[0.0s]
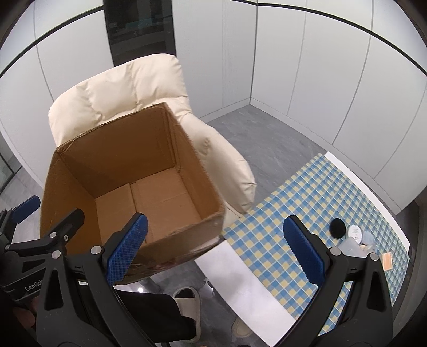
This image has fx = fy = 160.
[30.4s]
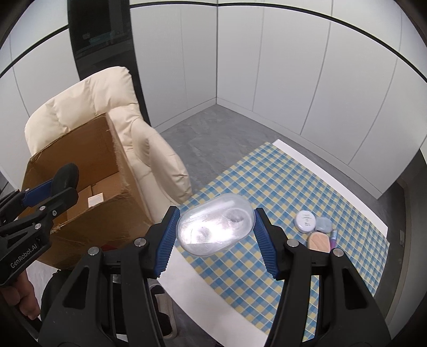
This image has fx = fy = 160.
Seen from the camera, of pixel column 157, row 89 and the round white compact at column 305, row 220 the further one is pixel column 157, row 89.
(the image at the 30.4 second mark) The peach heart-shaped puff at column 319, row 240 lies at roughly twenty-nine centimetres from the camera.
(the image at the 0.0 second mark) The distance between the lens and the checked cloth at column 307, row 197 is thirty-seven centimetres.
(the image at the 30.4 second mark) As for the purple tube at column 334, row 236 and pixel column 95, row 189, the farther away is pixel column 95, row 189.
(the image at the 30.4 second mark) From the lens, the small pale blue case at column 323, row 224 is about thirty-two centimetres away.
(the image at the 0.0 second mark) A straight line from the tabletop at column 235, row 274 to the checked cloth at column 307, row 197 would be twenty-six centimetres long.
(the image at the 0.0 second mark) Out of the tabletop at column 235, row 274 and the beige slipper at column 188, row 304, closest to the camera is the tabletop.
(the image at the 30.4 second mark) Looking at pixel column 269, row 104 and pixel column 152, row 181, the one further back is pixel column 269, row 104.
